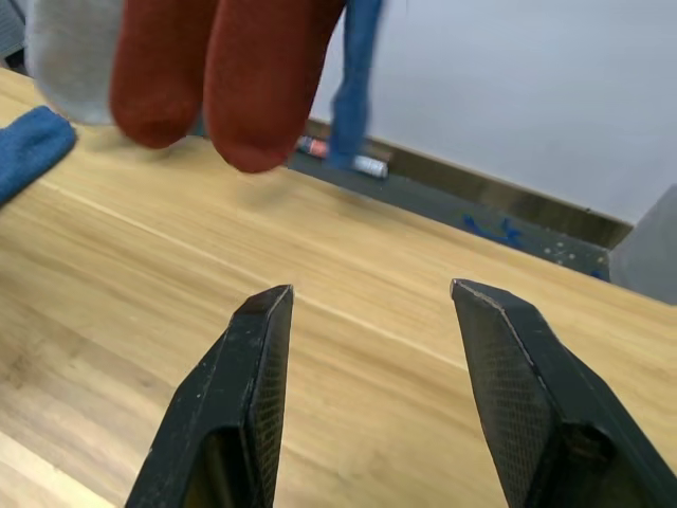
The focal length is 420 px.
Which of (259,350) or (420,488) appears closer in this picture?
(259,350)

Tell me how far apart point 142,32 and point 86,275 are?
0.151 meters

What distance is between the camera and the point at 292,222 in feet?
0.930

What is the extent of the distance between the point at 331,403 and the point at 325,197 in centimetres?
14.2

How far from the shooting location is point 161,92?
0.276 metres

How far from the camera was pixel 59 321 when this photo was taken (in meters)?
0.231

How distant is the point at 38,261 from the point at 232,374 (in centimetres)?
25.6

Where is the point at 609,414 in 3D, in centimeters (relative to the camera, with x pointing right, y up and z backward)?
(3.9, -2.3, -5.8)

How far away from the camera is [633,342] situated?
254 millimetres

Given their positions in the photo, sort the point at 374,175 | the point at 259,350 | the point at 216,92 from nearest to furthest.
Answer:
1. the point at 259,350
2. the point at 216,92
3. the point at 374,175

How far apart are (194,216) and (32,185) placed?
0.410 ft

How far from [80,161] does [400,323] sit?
0.870 ft

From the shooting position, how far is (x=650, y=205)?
35.06 inches

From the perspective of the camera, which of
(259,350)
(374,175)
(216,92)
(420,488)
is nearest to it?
(259,350)

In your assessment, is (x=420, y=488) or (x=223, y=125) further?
(x=223, y=125)

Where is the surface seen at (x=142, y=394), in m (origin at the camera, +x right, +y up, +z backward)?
(-0.100, -0.072, -0.209)

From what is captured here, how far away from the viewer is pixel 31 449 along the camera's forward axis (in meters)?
0.190

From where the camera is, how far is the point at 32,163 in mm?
307

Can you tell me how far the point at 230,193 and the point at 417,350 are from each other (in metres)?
0.168

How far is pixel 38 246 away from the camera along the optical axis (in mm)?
263

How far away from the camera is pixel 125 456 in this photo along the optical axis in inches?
7.50

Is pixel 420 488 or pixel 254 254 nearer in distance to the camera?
pixel 420 488

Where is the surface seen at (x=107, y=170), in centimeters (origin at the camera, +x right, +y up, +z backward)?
(-17.3, 6.0, -30.5)
